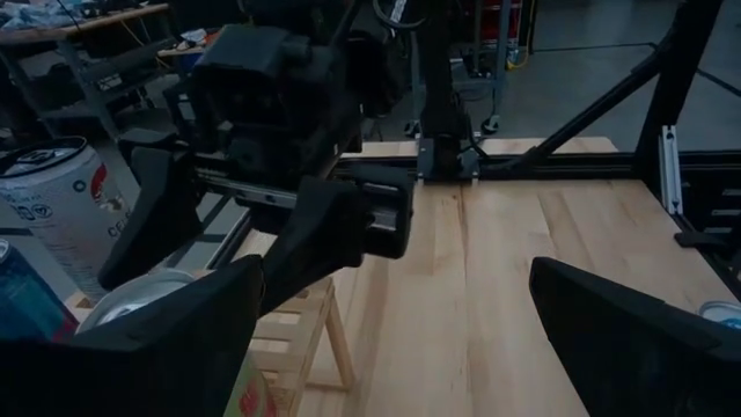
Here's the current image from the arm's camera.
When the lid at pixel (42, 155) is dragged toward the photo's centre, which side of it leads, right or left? Right
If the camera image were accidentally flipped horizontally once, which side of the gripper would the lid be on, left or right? Right
